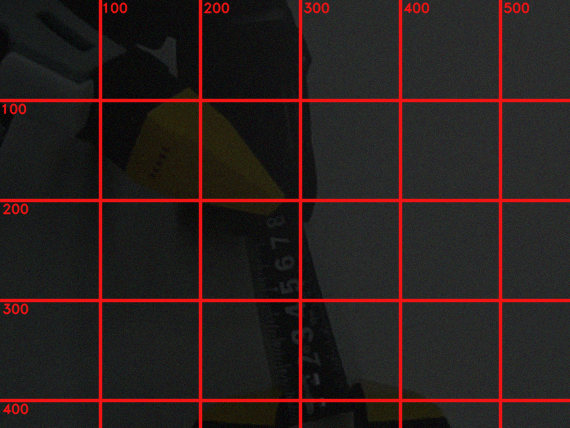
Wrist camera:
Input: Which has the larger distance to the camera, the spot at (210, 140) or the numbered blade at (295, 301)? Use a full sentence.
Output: From the camera's viewpoint, the farther of the spot at (210, 140) and the numbered blade at (295, 301) is the numbered blade at (295, 301).
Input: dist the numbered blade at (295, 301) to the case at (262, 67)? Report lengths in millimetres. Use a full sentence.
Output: The 3D distance between the numbered blade at (295, 301) and the case at (262, 67) comes to 82 mm.
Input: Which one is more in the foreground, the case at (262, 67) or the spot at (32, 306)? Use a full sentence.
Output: Of the case at (262, 67) and the spot at (32, 306), the shallower in depth is the case at (262, 67).
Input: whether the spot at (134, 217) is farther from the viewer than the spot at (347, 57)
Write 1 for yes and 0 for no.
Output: 0
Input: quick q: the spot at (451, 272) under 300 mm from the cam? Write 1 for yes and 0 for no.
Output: 1
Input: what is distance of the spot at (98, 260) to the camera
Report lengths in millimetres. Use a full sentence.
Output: Along the camera's viewing axis, the spot at (98, 260) is 163 mm out.
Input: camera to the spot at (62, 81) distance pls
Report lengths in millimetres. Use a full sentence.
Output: From where the picture was taken, the spot at (62, 81) is about 86 mm away.
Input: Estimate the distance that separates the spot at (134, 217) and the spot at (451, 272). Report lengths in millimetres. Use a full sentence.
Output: The 3D distance between the spot at (134, 217) and the spot at (451, 272) comes to 156 mm.
